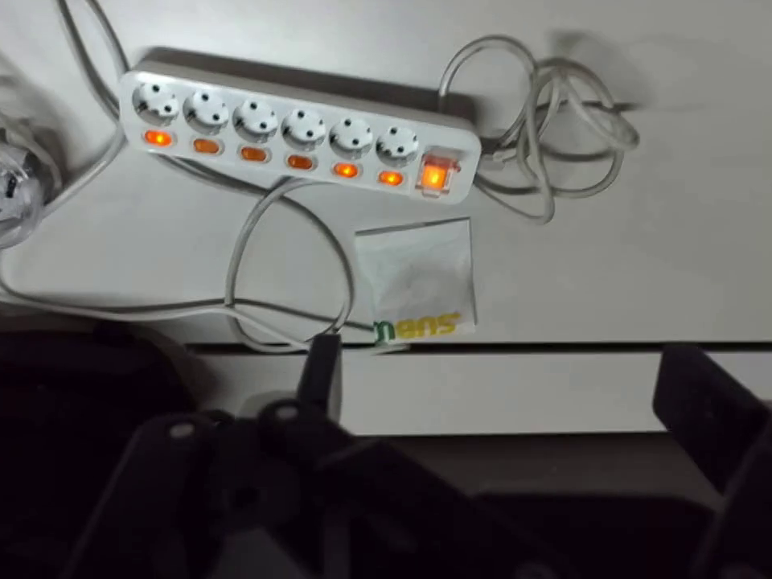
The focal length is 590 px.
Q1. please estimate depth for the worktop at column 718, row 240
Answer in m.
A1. Around 0.668 m

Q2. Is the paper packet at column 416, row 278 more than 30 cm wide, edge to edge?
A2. No

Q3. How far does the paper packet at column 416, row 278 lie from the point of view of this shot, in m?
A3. Around 0.664 m

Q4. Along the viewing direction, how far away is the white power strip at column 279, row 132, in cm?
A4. Around 51.8 cm

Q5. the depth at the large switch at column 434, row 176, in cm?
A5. Around 54.2 cm

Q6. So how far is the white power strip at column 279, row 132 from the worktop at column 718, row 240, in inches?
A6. Around 19.6 in

